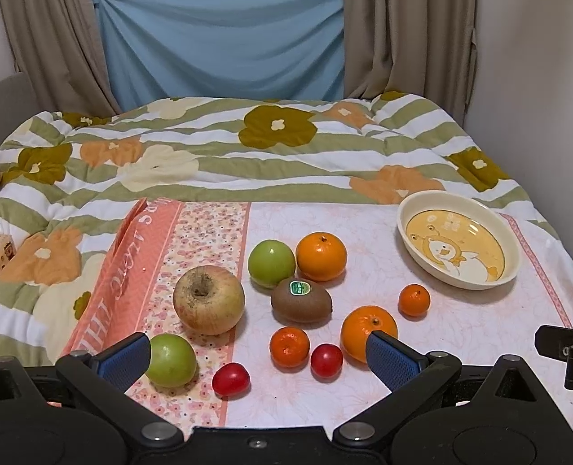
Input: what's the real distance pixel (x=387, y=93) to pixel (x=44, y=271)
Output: 1372 millimetres
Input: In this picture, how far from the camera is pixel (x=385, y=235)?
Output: 465 millimetres
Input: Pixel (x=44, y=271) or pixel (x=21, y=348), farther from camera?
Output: Pixel (x=44, y=271)
